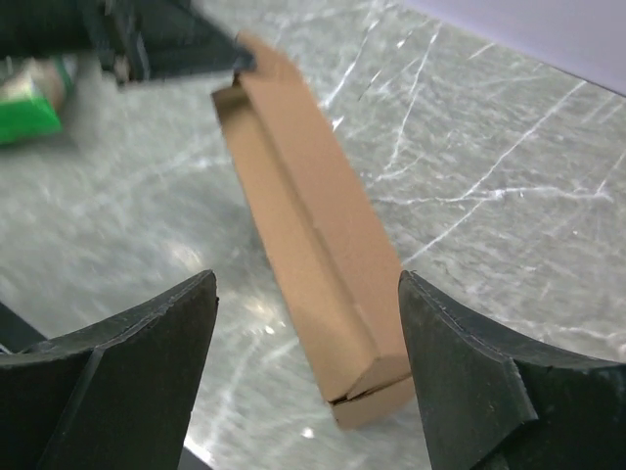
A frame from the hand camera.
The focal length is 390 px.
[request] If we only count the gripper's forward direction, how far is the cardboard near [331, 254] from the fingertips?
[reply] 6.3 cm
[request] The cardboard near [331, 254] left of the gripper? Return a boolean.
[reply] false
